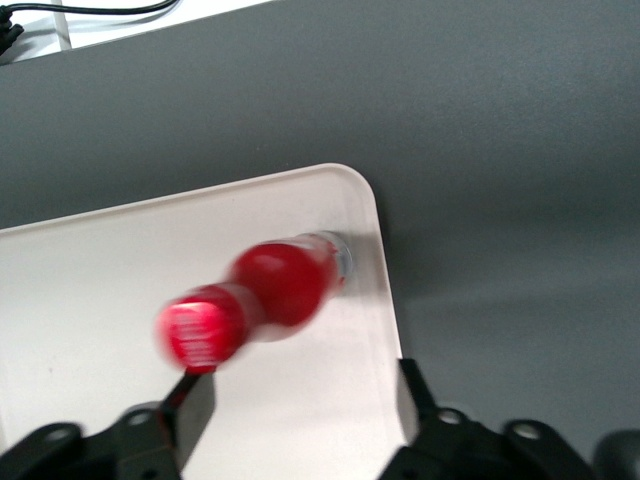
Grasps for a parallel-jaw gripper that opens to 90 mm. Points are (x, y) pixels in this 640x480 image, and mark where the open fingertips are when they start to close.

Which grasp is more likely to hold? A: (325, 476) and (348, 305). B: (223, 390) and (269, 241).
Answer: B

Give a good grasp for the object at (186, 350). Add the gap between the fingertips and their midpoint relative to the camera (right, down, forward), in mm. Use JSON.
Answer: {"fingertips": [[185, 256], [309, 328]], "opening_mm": 54, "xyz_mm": [-29, 19, 145]}

